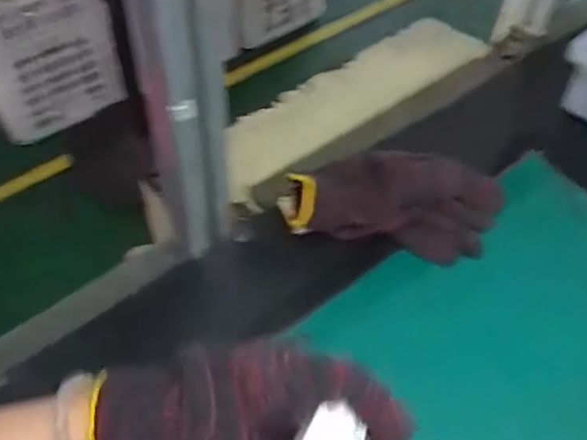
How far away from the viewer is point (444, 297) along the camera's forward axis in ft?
1.67

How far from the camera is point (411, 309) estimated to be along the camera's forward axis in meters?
0.50

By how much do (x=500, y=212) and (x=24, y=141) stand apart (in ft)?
4.60

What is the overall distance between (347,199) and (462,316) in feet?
0.44

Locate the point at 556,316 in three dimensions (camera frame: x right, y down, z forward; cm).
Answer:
(21.6, 7.9, 50.9)

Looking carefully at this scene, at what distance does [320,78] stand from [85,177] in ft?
3.50

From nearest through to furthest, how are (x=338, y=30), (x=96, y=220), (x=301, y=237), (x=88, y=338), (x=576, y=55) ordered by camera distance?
(x=88, y=338), (x=301, y=237), (x=576, y=55), (x=96, y=220), (x=338, y=30)

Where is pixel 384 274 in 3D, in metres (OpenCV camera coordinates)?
(0.075, 0.045, 0.508)

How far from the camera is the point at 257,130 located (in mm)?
650

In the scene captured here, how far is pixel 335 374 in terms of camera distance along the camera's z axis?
0.962 ft

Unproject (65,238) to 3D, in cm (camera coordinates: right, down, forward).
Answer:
(-65.2, 5.3, 165.6)

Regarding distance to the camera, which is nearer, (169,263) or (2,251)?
(169,263)

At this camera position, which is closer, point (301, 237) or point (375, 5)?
point (301, 237)

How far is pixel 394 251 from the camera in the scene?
51.6 centimetres

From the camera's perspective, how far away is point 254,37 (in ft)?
6.28

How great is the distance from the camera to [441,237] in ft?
1.68

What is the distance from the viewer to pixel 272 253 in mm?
518

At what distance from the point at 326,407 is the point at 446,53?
0.55 m

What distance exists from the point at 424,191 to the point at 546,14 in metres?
0.33

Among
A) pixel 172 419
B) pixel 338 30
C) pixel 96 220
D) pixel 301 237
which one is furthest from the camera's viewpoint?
pixel 338 30

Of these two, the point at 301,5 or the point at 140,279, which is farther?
the point at 301,5

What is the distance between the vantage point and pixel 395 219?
19.97 inches

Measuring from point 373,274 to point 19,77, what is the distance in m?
1.23
